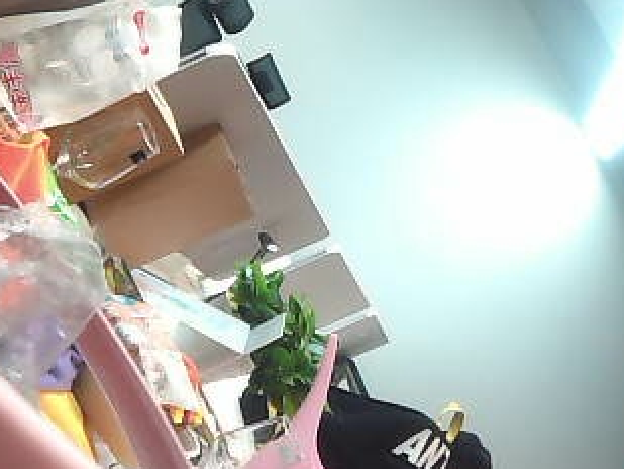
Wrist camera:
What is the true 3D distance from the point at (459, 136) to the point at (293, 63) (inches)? roughly 39.5 inches
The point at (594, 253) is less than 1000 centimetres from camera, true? yes
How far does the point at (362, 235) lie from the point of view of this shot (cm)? roughly 497.1 centimetres
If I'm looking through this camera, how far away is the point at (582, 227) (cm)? roughly 501.3 centimetres
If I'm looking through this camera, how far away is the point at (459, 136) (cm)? roughly 506.8 centimetres
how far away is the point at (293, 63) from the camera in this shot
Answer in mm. roughly 5115 millimetres
